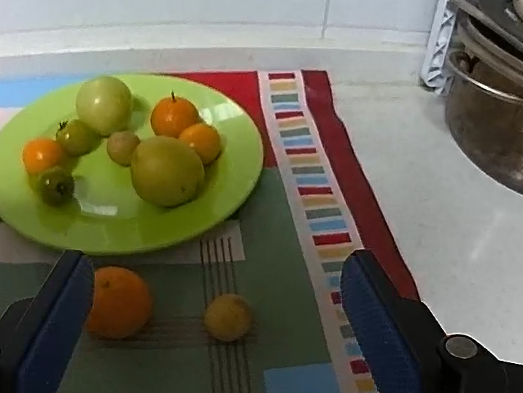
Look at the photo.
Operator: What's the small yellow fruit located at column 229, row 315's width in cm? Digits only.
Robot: 2.6
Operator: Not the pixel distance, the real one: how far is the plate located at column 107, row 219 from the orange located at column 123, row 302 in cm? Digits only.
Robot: 8.9
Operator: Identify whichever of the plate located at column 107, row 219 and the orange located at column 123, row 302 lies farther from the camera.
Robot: plate
